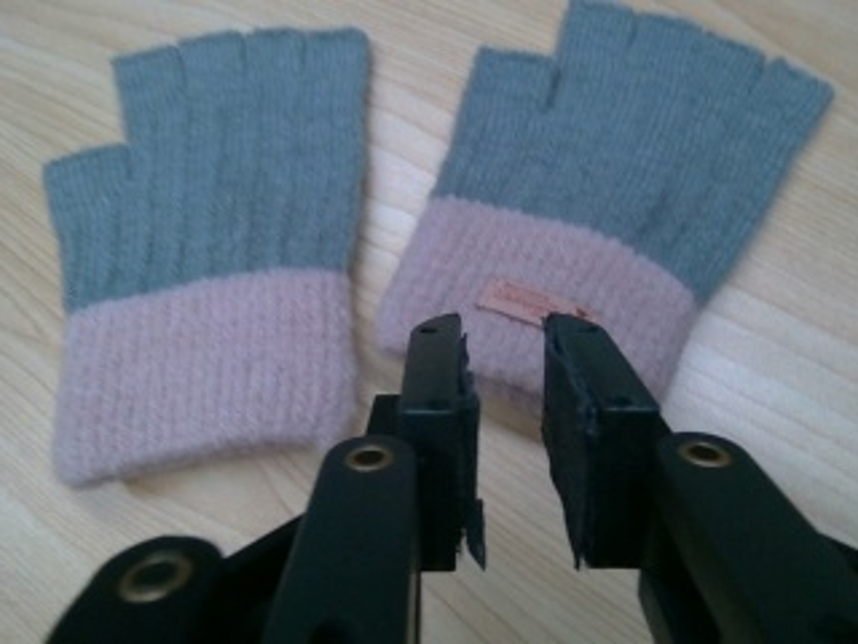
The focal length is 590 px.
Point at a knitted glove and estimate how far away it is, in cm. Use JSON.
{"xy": [205, 213], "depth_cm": 19.2}
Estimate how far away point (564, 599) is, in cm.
15.0
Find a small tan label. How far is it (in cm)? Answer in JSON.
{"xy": [508, 299], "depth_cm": 16.3}
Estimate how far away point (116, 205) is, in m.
0.194
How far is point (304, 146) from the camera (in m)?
0.202
